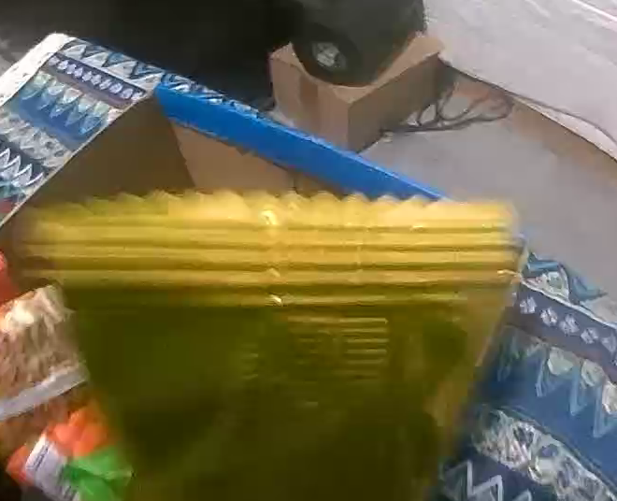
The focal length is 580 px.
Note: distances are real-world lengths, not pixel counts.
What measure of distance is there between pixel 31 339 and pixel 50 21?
612 mm

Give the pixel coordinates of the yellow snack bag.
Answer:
(273,368)

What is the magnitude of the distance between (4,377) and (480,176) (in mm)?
787

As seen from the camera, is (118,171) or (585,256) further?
(585,256)

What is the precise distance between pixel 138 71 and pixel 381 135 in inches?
20.48

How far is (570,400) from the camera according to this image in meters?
0.28

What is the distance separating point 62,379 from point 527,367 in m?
0.24

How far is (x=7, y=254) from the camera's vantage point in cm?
27.0

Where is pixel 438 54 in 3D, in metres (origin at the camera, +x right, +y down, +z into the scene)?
(0.220, -0.329, 0.910)

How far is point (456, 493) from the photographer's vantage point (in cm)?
26.6

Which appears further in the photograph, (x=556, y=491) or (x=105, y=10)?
(x=105, y=10)

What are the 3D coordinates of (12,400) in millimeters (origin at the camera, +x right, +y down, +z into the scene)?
(-127, 62, 218)

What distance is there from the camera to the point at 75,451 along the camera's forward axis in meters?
0.22

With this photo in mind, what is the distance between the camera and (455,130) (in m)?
0.93

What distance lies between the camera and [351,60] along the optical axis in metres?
0.80

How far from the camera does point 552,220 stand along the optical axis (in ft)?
2.69

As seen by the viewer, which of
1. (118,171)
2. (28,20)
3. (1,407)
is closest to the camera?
(1,407)

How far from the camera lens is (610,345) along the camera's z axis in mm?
295
